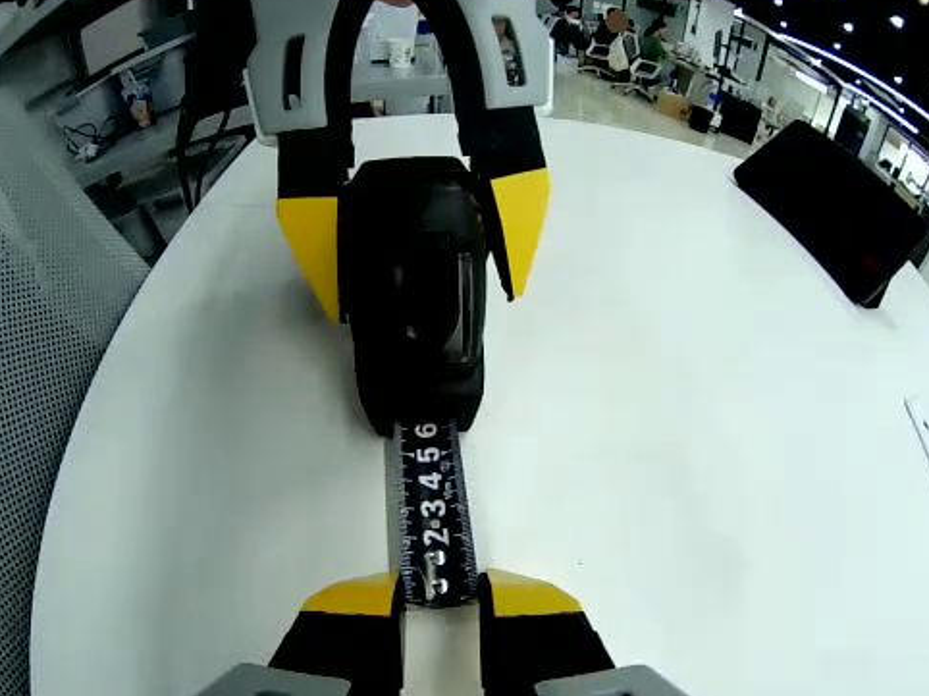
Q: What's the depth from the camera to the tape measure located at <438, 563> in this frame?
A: Approximately 11.8 cm
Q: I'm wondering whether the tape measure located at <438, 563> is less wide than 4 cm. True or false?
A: True
